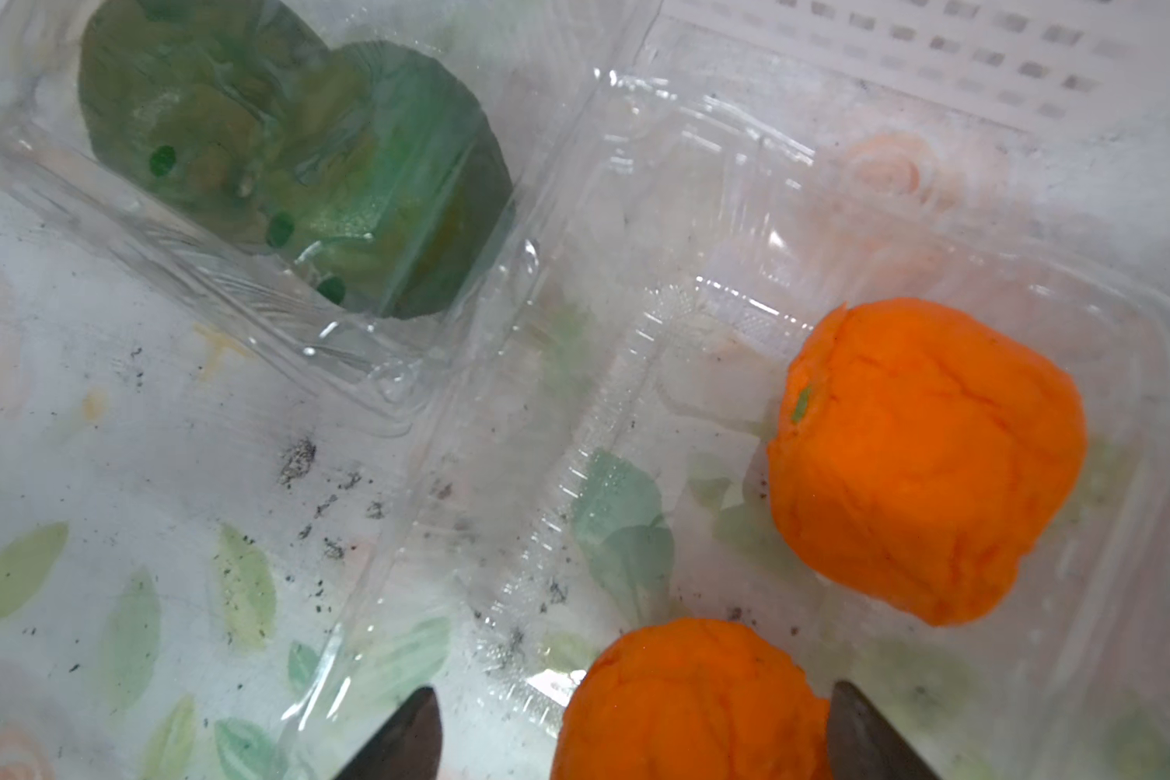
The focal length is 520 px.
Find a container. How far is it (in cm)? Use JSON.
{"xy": [718, 238], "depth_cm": 16.9}
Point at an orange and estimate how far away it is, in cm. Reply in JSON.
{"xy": [926, 452], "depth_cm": 10.7}
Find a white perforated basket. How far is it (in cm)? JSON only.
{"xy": [1035, 24], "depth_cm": 11.1}
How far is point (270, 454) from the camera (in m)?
0.19
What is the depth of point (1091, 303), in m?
0.15
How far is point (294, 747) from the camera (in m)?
0.17
